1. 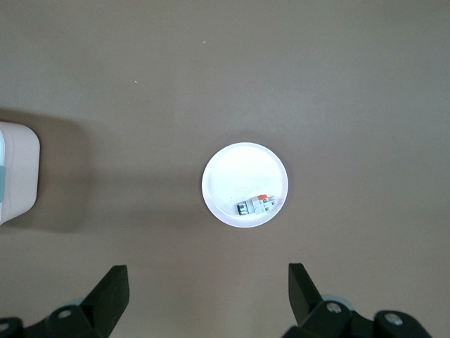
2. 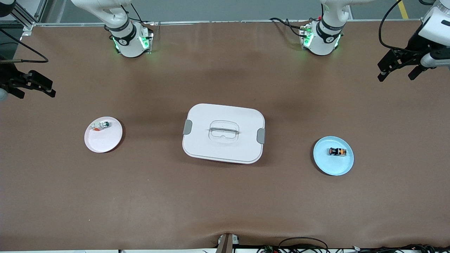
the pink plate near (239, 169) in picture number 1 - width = 18.7 cm.
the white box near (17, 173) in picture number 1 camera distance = 51.0 cm.
